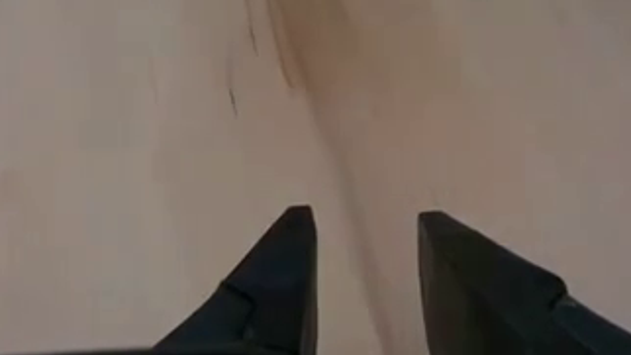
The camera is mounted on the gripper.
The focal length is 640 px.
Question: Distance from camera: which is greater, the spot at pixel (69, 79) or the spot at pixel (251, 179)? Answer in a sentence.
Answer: Of the spot at pixel (69, 79) and the spot at pixel (251, 179), the camera is farther from the spot at pixel (69, 79).

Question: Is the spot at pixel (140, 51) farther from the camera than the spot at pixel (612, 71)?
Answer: Yes

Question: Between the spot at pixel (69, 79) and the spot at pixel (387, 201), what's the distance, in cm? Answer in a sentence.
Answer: Measured in 3D, the distance from the spot at pixel (69, 79) to the spot at pixel (387, 201) is 10.8cm.

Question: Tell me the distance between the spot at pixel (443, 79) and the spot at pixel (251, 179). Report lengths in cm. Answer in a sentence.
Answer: The spot at pixel (443, 79) and the spot at pixel (251, 179) sit about 6.1cm from each other.

